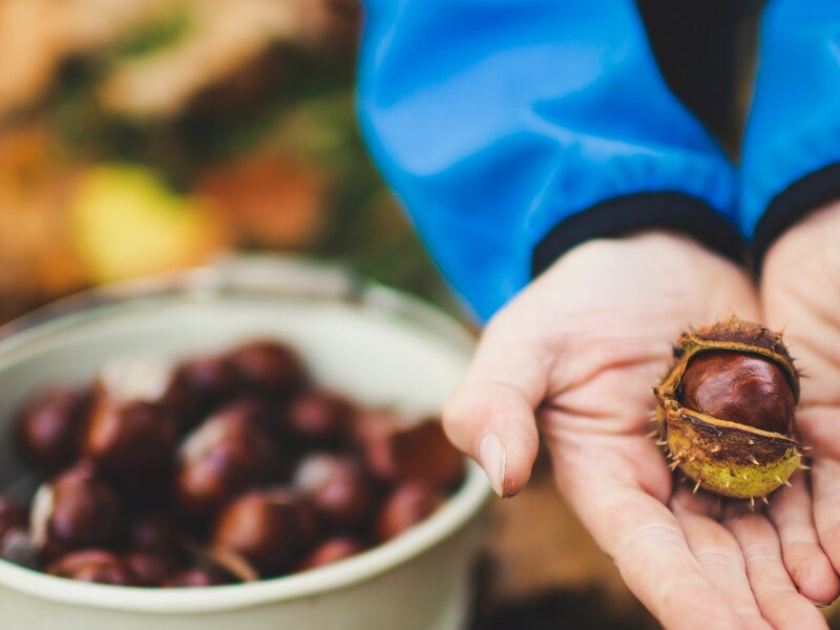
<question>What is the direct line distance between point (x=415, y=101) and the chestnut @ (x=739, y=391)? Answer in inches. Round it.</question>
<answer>7 inches</answer>
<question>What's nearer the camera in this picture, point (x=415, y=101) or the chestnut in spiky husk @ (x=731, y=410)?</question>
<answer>the chestnut in spiky husk @ (x=731, y=410)</answer>
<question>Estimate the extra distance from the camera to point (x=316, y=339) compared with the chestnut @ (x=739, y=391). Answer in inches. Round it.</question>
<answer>7 inches</answer>
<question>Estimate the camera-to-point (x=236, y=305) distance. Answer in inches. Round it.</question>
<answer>24 inches</answer>
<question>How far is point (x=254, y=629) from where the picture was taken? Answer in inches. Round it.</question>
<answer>17 inches</answer>
